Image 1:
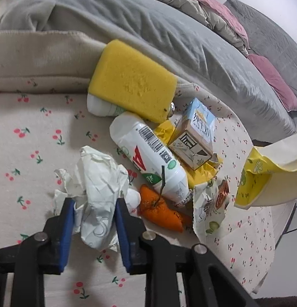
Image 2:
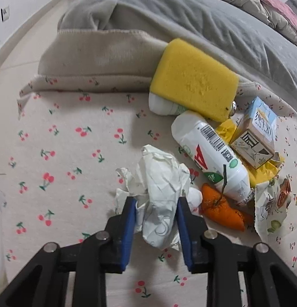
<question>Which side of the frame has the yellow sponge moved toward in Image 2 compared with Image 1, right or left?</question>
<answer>right</answer>
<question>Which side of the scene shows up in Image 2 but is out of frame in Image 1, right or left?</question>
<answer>left</answer>
